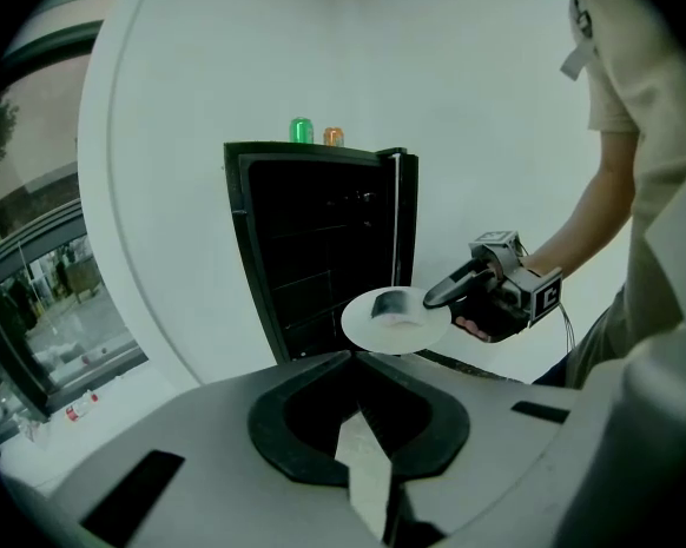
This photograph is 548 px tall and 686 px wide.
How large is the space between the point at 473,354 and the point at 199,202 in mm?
1342

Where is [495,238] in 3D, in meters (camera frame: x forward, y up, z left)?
(0.217, 0.053, -0.232)

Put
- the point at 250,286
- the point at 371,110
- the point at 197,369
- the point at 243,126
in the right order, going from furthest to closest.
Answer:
the point at 371,110
the point at 197,369
the point at 243,126
the point at 250,286

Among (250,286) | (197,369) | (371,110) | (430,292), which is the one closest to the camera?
(430,292)

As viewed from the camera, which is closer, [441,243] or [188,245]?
[188,245]

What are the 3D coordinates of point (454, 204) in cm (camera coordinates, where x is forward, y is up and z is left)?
(62.2, 28.3, -45.3)

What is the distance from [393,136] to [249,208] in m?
0.765

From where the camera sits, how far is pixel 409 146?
0.646 meters

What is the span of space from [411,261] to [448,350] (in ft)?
2.483

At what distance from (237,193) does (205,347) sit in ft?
1.952

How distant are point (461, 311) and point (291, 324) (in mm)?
345

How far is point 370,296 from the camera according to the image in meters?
0.291

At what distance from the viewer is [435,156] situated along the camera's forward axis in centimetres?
59.5

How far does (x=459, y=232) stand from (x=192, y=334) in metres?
1.076

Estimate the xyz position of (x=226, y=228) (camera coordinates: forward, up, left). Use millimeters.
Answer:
(501, 143, 368)

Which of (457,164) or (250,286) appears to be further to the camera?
(457,164)

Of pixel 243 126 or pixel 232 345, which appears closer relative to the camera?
pixel 243 126

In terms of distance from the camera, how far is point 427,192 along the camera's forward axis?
677 mm

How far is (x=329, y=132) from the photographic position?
1.472 feet

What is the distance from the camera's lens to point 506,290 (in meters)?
0.174

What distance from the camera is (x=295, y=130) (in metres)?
0.372

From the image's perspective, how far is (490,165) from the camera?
479 mm

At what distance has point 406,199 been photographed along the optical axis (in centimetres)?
40.0
